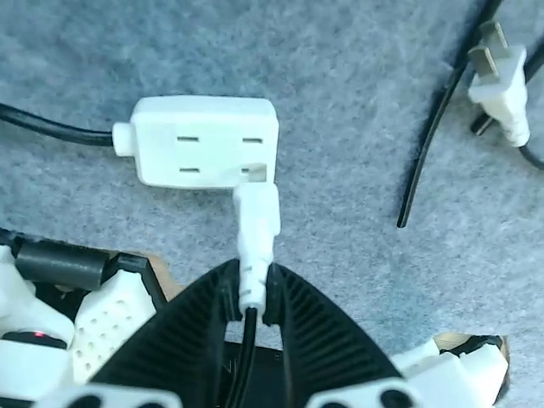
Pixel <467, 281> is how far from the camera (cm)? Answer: 21.1 cm.
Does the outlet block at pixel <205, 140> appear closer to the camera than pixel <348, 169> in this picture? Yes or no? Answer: Yes.
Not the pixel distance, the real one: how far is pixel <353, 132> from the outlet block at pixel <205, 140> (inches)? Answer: 2.4 in.
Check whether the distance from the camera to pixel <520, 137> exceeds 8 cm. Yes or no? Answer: Yes.
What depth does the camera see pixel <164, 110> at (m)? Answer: 0.123 m.
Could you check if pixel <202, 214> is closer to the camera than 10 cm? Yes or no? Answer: No.
